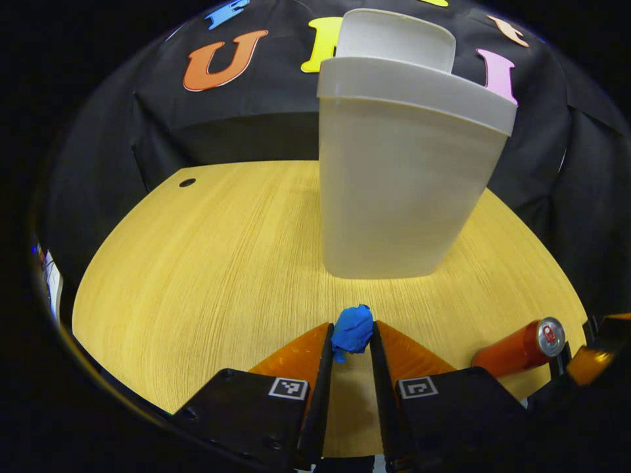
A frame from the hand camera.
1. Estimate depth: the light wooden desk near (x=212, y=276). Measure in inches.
11.0 in
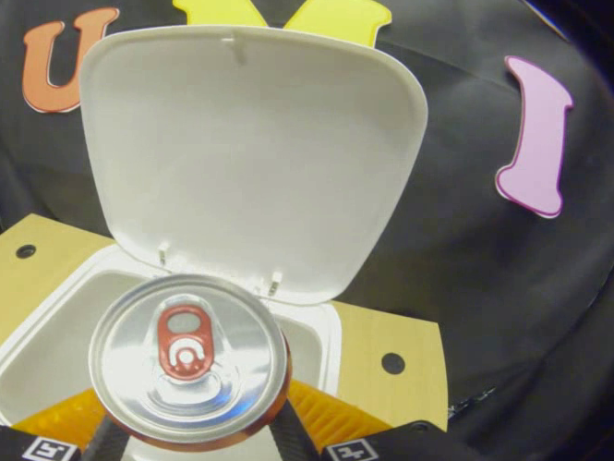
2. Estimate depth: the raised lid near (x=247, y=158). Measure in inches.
6.1 in
